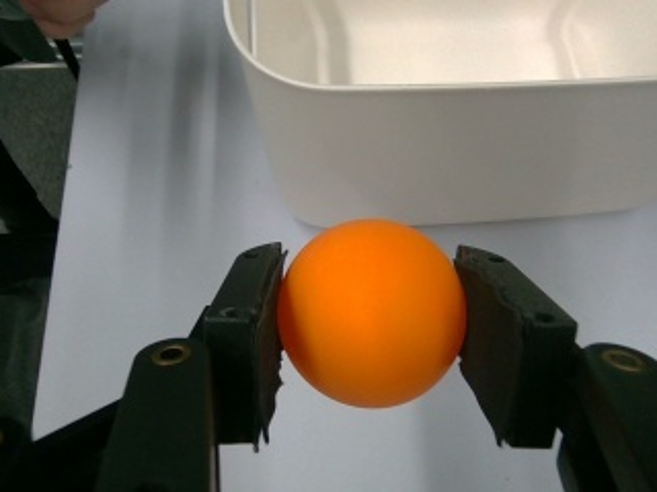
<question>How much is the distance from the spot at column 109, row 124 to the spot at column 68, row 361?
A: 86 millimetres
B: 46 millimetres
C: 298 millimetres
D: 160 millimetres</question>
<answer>D</answer>
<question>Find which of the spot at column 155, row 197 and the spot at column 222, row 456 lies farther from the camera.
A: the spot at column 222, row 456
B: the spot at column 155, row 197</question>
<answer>B</answer>
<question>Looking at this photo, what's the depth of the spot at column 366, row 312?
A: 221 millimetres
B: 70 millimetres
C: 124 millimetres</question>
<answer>B</answer>
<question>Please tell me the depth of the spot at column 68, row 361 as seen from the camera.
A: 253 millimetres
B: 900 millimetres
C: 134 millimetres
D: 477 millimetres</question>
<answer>A</answer>
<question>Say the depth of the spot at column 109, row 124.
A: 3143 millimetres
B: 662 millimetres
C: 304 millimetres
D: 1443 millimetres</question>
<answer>C</answer>
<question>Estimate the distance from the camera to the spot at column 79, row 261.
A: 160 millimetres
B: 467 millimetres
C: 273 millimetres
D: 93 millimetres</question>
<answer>C</answer>
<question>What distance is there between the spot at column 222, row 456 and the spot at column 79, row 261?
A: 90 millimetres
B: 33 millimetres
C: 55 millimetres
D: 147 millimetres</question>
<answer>D</answer>
